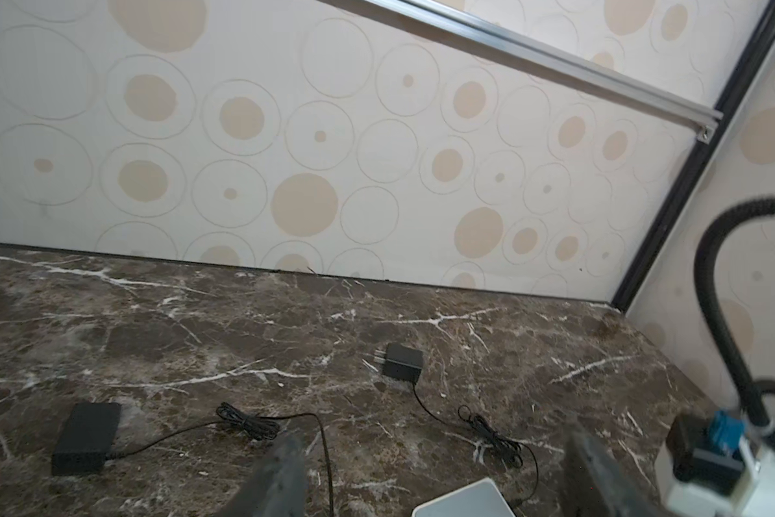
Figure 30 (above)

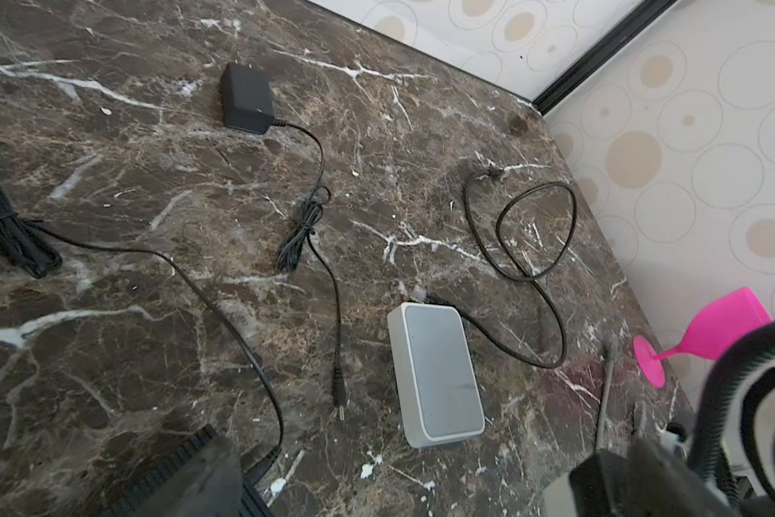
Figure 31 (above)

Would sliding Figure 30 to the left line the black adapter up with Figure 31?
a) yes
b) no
b) no

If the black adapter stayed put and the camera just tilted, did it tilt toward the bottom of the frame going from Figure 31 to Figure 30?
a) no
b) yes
a) no

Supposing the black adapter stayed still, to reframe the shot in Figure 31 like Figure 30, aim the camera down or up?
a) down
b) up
b) up

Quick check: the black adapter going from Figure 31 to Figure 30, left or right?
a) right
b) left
b) left

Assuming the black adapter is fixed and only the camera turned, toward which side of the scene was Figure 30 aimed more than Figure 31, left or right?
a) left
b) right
b) right

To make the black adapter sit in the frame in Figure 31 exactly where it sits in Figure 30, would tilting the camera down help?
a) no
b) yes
a) no

